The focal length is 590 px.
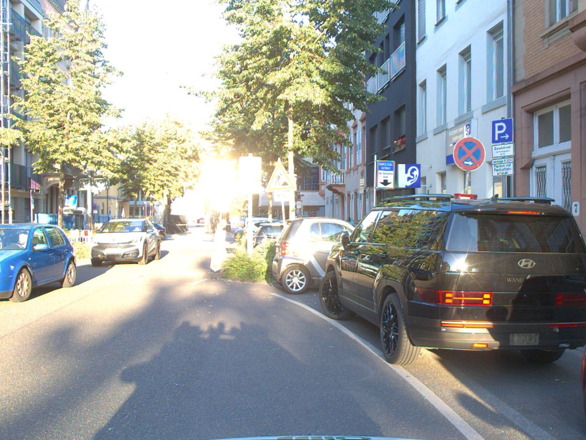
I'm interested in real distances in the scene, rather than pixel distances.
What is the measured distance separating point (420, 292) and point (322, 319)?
139 inches

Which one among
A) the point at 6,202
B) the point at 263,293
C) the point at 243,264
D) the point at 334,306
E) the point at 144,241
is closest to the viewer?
the point at 334,306

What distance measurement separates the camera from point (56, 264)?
12342 mm

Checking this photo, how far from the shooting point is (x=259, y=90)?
1752 centimetres

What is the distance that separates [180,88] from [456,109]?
28.2ft

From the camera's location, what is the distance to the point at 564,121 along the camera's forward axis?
1292 centimetres

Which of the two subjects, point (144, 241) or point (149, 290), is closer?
point (149, 290)

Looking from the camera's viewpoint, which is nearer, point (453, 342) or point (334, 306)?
point (453, 342)

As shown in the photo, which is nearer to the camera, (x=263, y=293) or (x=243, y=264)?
(x=263, y=293)

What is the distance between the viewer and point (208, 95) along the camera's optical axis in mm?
17934

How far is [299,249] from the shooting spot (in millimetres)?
12361

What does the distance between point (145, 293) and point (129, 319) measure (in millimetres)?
3337

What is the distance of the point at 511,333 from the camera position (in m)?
5.32

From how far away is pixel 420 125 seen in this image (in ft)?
74.4

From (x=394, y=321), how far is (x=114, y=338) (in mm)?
3596

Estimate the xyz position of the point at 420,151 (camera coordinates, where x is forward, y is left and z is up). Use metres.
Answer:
(22.63, -4.89, 2.50)

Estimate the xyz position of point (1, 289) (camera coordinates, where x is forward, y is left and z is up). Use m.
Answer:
(10.38, 5.12, -1.16)

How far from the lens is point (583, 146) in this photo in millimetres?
11649

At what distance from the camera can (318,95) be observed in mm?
15929

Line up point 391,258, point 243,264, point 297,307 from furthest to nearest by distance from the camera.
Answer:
point 243,264, point 297,307, point 391,258

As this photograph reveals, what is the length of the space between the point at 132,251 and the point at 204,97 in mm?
5848

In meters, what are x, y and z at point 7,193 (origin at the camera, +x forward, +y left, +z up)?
(28.07, 13.56, 1.20)

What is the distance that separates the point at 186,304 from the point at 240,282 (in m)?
4.55
